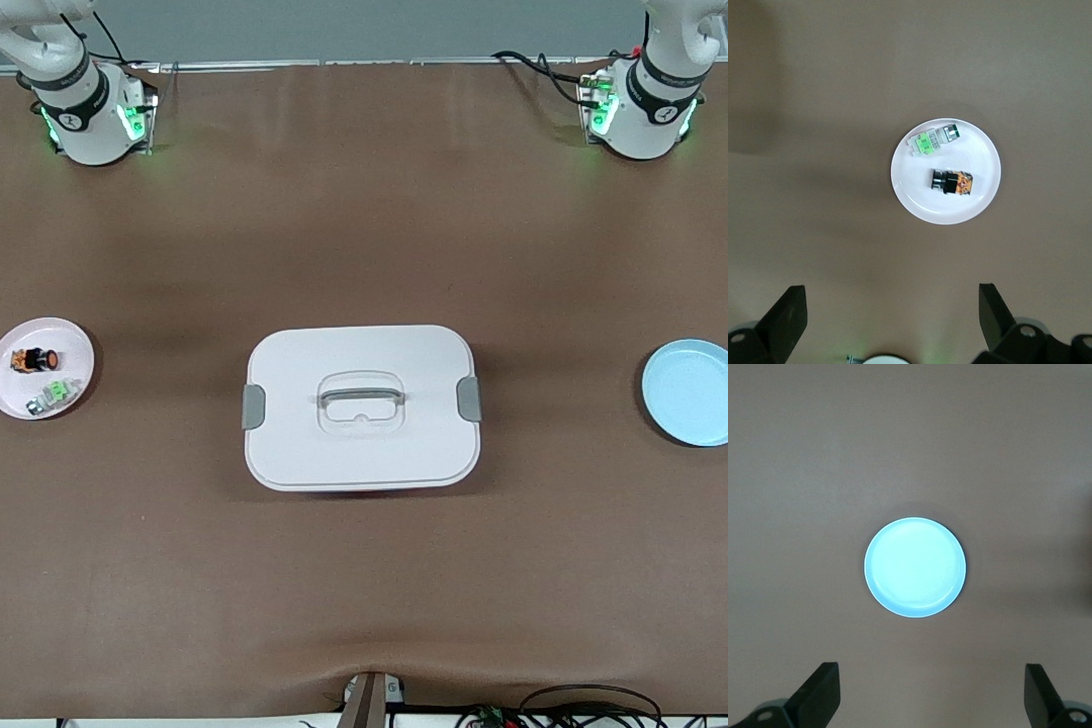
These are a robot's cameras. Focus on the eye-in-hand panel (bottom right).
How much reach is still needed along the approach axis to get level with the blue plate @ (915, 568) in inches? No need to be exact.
approx. 17 in
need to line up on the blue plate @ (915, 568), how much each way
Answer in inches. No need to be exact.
left by 2 in, then up by 1 in
